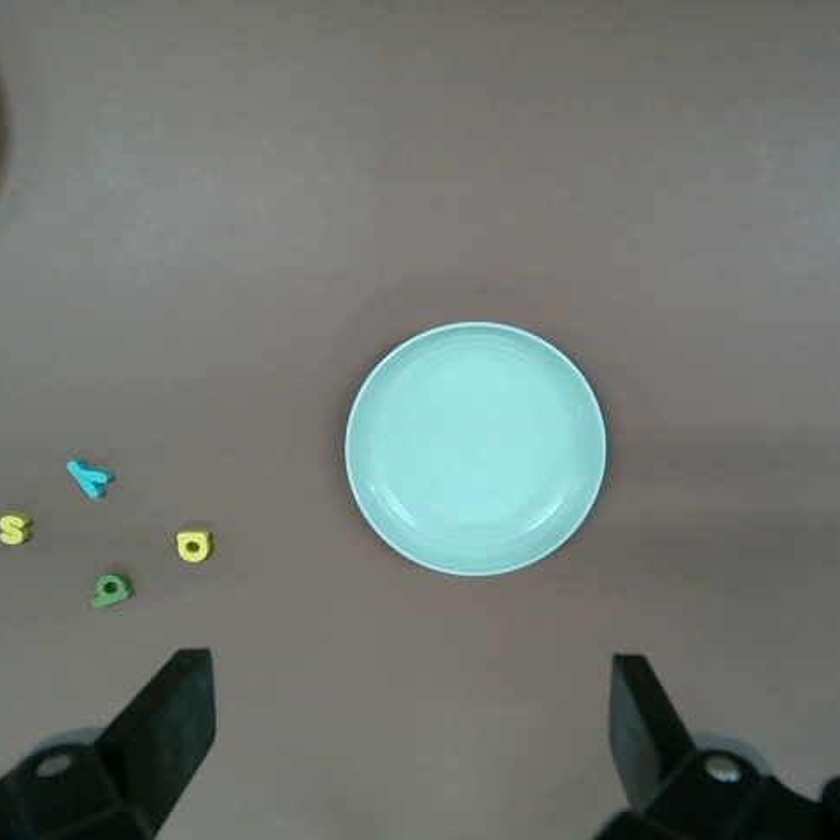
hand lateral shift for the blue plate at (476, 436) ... Right: 2.5 cm.
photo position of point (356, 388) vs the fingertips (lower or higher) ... Higher.
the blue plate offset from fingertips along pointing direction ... 37.3 cm.
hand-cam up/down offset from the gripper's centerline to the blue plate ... Up: 0.6 cm.
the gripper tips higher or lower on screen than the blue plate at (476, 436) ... Lower.
